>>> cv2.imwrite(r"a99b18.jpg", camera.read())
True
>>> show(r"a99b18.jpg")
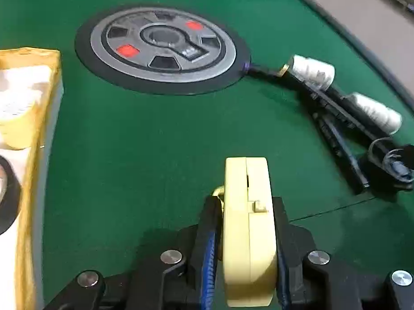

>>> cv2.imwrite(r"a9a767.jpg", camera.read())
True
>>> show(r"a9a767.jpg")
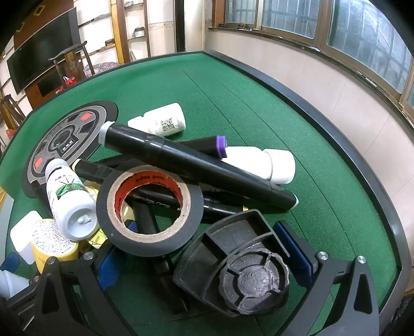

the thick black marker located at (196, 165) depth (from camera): 9 centimetres
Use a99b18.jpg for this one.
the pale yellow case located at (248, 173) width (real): 2 centimetres
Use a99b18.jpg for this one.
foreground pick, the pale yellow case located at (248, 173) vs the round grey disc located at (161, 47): the pale yellow case
